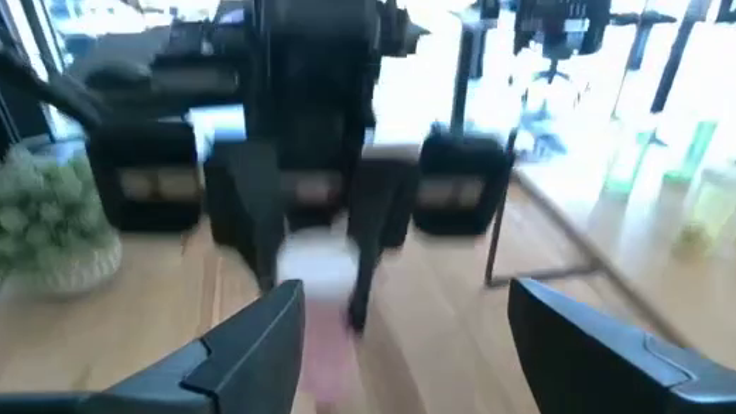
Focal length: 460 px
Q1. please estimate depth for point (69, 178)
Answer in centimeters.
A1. 43.2cm

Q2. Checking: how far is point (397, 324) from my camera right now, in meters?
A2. 0.451m

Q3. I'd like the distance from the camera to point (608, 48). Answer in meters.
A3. 3.175m

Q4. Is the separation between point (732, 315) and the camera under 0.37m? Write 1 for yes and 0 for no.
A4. 1

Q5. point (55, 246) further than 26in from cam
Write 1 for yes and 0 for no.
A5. 0

